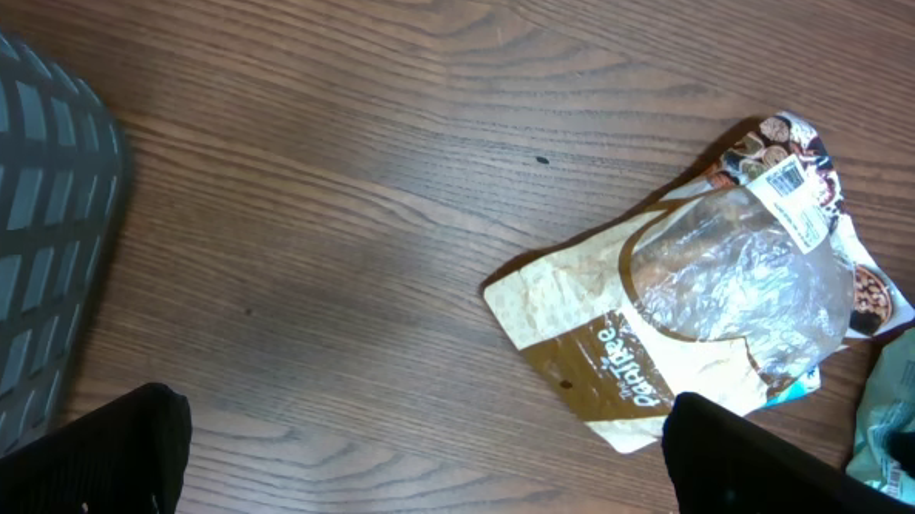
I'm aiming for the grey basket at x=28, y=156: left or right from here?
Left
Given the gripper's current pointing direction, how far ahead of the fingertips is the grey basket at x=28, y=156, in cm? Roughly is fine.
11 cm
